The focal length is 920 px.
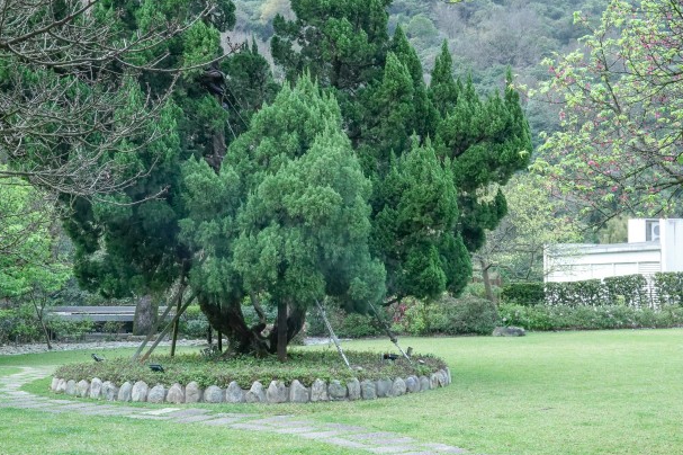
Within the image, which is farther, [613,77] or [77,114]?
[613,77]

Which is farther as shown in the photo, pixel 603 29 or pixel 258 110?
pixel 258 110

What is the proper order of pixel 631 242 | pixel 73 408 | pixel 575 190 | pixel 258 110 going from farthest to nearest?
1. pixel 631 242
2. pixel 258 110
3. pixel 73 408
4. pixel 575 190

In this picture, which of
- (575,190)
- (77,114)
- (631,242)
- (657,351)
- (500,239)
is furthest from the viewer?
(631,242)

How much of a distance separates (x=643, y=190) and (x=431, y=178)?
6.09 meters

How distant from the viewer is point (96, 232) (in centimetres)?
1332

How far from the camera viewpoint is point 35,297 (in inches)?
946

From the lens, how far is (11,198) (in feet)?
52.6

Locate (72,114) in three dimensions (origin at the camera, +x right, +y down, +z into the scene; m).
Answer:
(-1.35, -0.57, 4.57)

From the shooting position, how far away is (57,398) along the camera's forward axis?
1249cm

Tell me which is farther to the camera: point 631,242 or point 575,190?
point 631,242

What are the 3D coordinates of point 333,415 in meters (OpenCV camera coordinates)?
(-0.09, 2.11, 10.52)

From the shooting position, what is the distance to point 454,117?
47.5ft

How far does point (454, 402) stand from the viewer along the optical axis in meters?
11.5

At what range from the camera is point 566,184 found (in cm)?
821

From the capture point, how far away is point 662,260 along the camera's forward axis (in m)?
36.8

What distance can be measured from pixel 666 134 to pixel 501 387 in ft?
21.6

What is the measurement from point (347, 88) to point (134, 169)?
15.1ft

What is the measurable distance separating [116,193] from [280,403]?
11.2 ft

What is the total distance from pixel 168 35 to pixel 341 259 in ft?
26.2

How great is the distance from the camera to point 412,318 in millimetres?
26918

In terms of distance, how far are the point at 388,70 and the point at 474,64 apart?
30.8 metres

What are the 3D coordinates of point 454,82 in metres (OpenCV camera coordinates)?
(1.87, -2.41, 15.31)
